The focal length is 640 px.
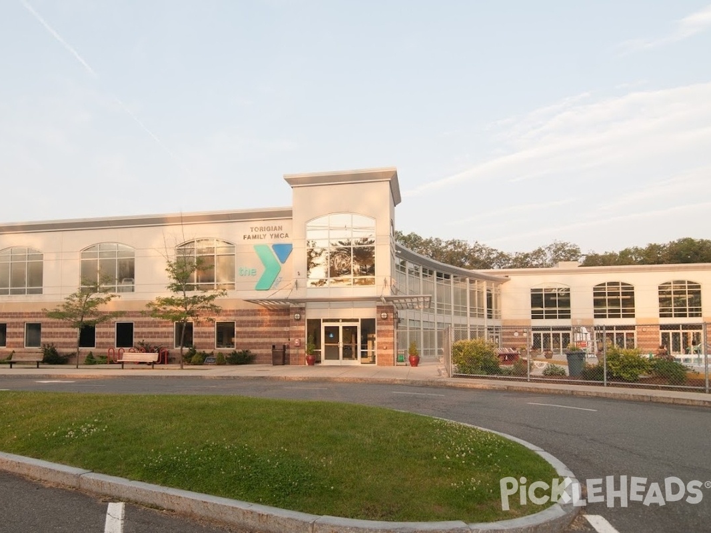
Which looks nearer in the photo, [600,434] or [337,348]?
[600,434]

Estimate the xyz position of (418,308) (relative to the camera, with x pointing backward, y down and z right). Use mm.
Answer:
(-37298, 2455, 3625)

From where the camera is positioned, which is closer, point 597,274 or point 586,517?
point 586,517

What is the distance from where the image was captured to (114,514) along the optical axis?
646 centimetres

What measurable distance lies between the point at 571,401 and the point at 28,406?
41.1 feet

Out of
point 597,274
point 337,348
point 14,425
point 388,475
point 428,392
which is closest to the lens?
point 388,475

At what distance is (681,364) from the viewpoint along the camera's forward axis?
19946mm

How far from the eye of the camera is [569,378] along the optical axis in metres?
21.6

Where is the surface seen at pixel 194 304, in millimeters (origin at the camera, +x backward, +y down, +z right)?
(-30664, 1813, -7734)

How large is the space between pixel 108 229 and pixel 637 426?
31.3m

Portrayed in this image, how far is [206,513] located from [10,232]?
36.4 m

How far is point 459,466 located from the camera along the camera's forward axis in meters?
7.33

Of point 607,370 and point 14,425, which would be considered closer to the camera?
point 14,425

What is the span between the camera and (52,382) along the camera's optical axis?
72.7ft

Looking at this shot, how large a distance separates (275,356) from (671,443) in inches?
947

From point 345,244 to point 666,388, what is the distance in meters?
17.2

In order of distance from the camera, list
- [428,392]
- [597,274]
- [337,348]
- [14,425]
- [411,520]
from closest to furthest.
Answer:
[411,520]
[14,425]
[428,392]
[337,348]
[597,274]

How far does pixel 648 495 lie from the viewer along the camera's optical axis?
23.5 ft

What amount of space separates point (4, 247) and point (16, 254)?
96cm

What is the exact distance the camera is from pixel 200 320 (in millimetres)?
33916

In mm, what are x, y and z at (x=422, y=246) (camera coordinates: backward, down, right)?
(-79435, -2510, 8212)

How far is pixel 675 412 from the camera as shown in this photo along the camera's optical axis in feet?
46.6

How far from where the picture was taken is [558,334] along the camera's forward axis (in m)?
55.8
